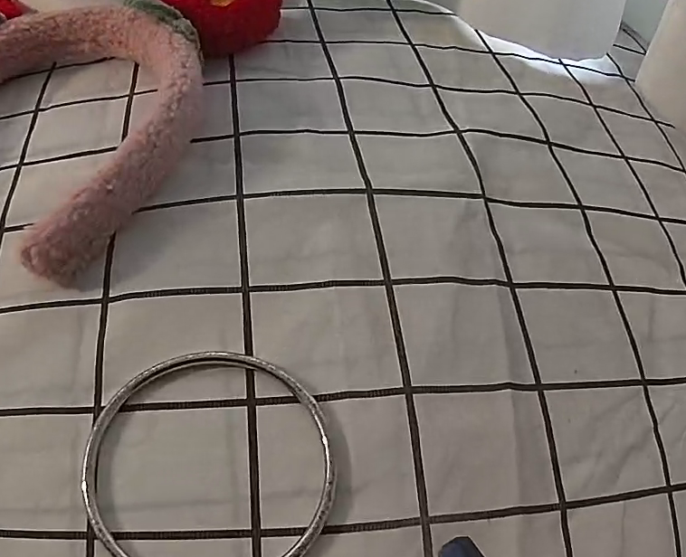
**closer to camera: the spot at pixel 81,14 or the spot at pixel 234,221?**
spot at pixel 234,221

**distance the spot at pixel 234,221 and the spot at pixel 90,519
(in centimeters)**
11.1

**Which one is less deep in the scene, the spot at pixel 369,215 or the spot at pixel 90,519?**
spot at pixel 90,519

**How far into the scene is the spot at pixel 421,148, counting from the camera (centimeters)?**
22.8

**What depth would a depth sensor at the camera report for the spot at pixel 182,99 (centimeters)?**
19.8

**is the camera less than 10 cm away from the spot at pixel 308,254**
no

